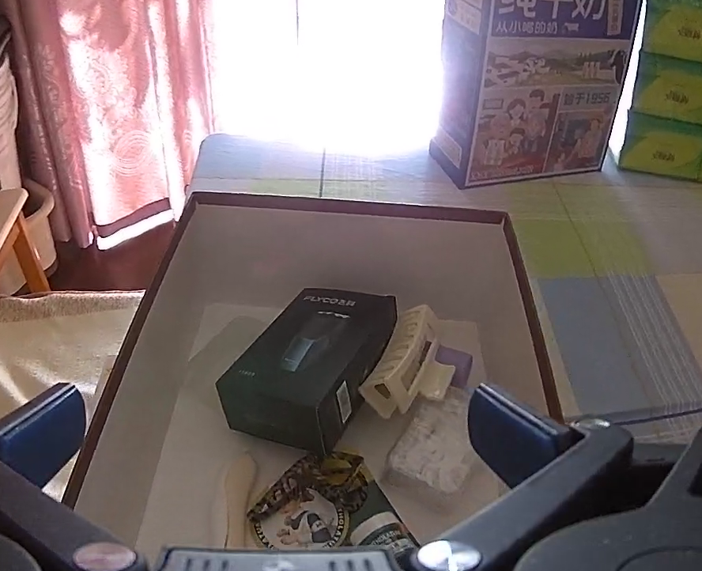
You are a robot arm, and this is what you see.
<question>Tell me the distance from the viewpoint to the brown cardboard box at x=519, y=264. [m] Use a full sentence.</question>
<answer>The estimated depth of the brown cardboard box at x=519, y=264 from the camera is 0.399m.</answer>
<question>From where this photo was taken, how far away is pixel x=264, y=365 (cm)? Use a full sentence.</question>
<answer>Pixel x=264, y=365 sits 38.5cm from the camera.</answer>
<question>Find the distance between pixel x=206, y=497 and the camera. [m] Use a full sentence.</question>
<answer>The depth of pixel x=206, y=497 is 0.367m.</answer>
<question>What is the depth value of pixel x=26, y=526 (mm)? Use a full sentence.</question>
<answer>Relative to the camera, pixel x=26, y=526 sits at a depth of 62mm.</answer>
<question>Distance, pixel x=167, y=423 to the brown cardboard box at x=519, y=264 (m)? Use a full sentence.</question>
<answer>The estimated distance from the brown cardboard box at x=519, y=264 to pixel x=167, y=423 is 0.273m.</answer>
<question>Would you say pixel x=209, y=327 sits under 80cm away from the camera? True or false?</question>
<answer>True.</answer>
